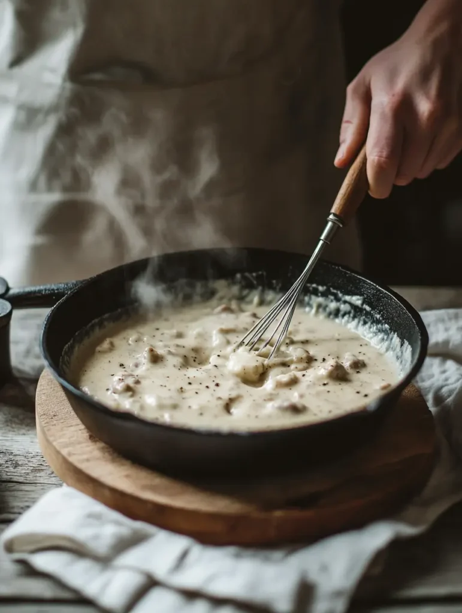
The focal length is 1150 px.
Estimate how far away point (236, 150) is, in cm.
95.6
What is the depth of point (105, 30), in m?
0.89
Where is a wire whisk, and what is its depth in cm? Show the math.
Position in the image: (292, 296)
Endpoints: (257, 353), (364, 147)
Apparent span = sqrt((364 - 257)^2 + (353 - 147)^2) = 232 px
Actual span ≈ 16.8 cm
Depth = focal length * actual span / apparent span = 1150 * 16.8 / 232 = 83.3 cm
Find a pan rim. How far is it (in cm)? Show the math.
Position in the image: (242, 434)
Endpoints: (46, 364), (423, 361)
Apparent span = sqrt((423 - 46)^2 + (364 - 361)^2) = 377 px
Actual span ≈ 23.0 cm
Depth = focal length * actual span / apparent span = 1150 * 23.0 / 377 = 70.2 cm
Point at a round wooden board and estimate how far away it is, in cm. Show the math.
Position in the image: (248, 500)
Endpoints: (48, 463), (422, 484)
Apparent span = sqrt((422 - 48)^2 + (484 - 463)^2) = 375 px
Actual span ≈ 23.3 cm
Depth = focal length * actual span / apparent span = 1150 * 23.3 / 375 = 71.5 cm
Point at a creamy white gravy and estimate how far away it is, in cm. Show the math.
Position in the image: (225, 377)
Endpoints: (73, 364), (396, 375)
Apparent span = sqrt((396 - 73)^2 + (375 - 364)^2) = 323 px
Actual span ≈ 22.7 cm
Depth = focal length * actual span / apparent span = 1150 * 22.7 / 323 = 80.8 cm
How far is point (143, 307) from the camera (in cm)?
90.4
